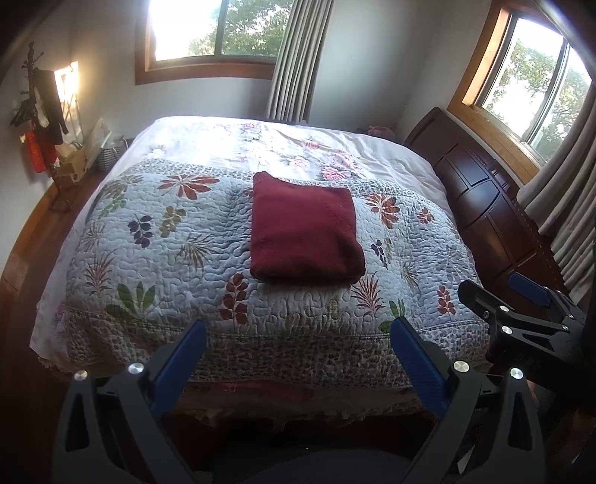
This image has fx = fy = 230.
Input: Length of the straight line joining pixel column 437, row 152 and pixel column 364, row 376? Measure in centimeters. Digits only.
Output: 150.9
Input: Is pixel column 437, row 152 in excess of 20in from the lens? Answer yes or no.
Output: Yes.
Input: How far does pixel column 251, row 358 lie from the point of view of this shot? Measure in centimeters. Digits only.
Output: 43.6
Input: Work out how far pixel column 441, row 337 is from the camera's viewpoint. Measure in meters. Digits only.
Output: 0.499
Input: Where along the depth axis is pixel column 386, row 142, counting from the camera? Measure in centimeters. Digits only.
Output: 127.9
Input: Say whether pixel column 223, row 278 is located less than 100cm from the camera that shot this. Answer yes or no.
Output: Yes.
